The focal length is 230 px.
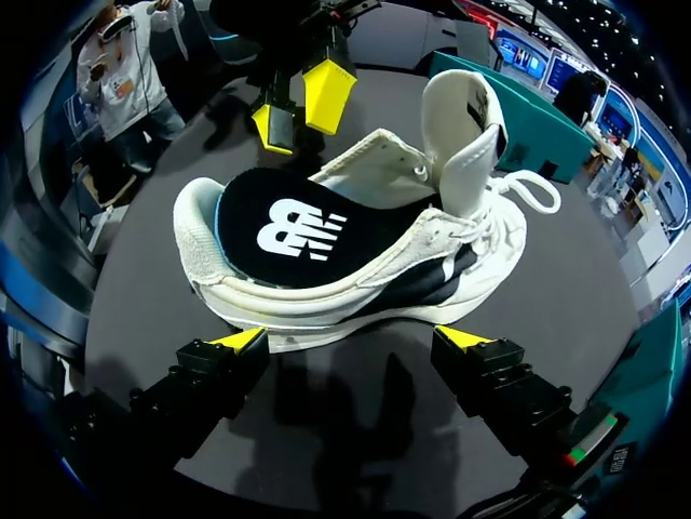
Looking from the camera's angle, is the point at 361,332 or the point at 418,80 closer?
the point at 361,332

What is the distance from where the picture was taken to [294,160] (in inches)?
11.28

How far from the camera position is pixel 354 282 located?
0.098 m

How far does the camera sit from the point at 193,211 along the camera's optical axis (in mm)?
77

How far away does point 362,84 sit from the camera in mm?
511

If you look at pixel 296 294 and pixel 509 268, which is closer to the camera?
pixel 296 294

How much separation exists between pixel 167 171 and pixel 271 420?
387 mm

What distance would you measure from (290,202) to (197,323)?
0.146 m

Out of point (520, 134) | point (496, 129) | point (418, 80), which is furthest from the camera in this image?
point (418, 80)

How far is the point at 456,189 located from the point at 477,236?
56 millimetres

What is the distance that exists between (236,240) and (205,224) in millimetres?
16

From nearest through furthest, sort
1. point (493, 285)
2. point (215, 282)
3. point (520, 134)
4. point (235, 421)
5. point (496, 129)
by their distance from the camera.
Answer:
point (496, 129) → point (215, 282) → point (235, 421) → point (493, 285) → point (520, 134)

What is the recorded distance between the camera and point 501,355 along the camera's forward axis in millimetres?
63

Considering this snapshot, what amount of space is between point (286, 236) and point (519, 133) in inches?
14.89

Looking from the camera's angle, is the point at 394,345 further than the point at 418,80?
No

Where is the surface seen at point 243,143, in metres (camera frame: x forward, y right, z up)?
(0.313, -0.173, 0.170)

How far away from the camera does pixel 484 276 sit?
0.157 metres

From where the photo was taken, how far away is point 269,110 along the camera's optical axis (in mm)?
131

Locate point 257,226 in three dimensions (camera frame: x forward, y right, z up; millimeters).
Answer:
(99, -43, 10)

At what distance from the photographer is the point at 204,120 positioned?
0.379 metres

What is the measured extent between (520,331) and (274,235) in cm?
23.4

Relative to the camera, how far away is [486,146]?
0.065 m

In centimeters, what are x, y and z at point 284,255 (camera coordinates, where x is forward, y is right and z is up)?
(10.5, -3.1, -0.3)
